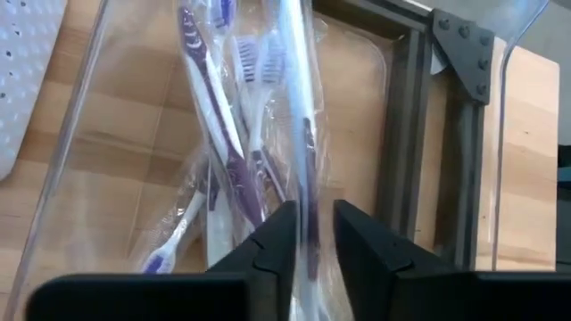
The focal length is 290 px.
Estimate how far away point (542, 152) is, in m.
0.255
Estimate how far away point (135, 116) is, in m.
0.161
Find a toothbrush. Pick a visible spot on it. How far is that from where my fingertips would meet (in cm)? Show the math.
Where the fingertips would meet: pixel (319, 209), depth ≈ 10.9 cm
Toothbrush: pixel (209, 94), depth ≈ 14.0 cm
Ahead = object depth - fingertip depth = 14.0 - 10.9 = 3.1 cm
Right of the fingertips ≈ -5.0 cm
Down from the fingertips ≈ -5.0 cm
Distance = √(ahead² + right² + down²) = √(3.1² + (-5.0)² + (-5.0)²) = 7.7 cm
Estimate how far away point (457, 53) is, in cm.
21.5
